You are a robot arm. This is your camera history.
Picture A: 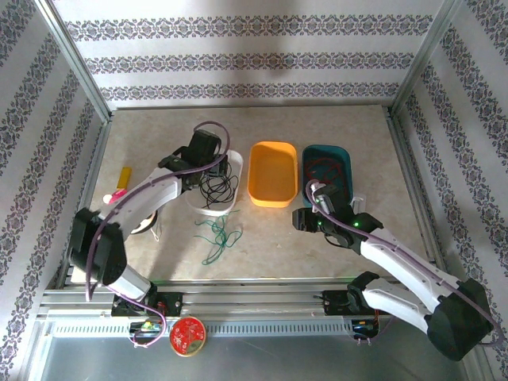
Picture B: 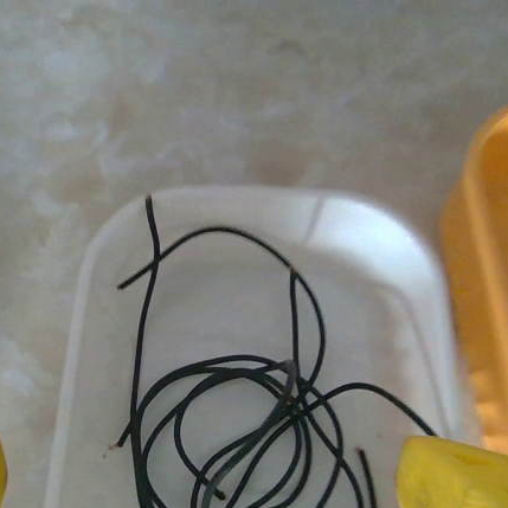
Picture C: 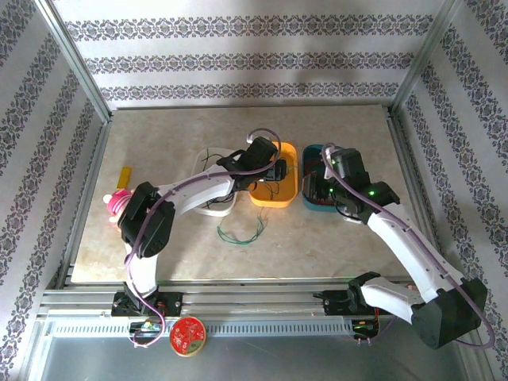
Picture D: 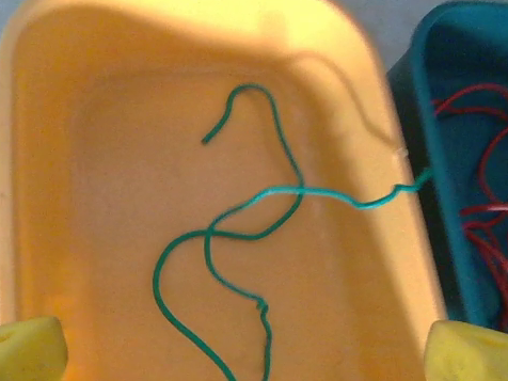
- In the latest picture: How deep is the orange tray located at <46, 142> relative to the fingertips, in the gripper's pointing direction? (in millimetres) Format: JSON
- {"value_mm": 104}
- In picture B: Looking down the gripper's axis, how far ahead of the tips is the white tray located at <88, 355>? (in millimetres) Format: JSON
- {"value_mm": 155}
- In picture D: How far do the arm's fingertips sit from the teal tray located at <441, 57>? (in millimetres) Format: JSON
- {"value_mm": 243}
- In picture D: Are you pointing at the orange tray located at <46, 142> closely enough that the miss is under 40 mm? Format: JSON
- {"value": false}
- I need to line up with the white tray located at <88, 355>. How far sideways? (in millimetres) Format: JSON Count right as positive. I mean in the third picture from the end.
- {"right_mm": -64}
